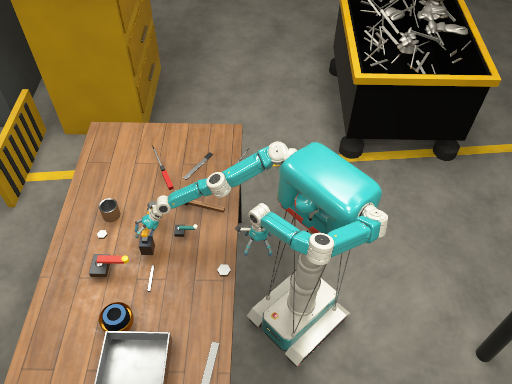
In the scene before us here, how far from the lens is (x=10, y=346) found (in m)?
3.06

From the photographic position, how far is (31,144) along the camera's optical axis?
13.121ft

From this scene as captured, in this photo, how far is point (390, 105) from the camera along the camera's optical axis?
3.65 meters

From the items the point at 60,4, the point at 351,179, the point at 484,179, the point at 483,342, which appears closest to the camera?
the point at 351,179

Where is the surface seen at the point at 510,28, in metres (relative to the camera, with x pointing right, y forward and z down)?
(2.761, 5.322, -1.774)

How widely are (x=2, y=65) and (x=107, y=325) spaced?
9.298 feet

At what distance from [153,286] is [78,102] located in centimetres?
220.8

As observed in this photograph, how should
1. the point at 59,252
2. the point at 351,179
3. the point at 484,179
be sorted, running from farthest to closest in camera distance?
the point at 484,179 → the point at 59,252 → the point at 351,179

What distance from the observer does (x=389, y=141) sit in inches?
166.20

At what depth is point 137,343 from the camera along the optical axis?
216.8 centimetres

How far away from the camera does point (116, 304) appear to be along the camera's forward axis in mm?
2212

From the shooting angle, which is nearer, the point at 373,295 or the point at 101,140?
the point at 101,140

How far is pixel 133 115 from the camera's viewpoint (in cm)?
406.5

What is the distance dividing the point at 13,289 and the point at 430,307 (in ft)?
9.17

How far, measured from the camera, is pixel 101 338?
7.183 feet

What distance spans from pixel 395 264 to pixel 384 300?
0.995 feet

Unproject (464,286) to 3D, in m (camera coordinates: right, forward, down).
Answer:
(1.423, 3.348, 0.645)

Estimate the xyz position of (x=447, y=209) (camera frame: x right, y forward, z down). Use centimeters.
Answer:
(146.9, 376.3, 13.4)

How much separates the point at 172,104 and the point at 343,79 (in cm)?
155.7

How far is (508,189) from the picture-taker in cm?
389.3

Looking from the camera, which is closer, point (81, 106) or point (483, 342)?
point (483, 342)

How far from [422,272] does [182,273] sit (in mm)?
1834
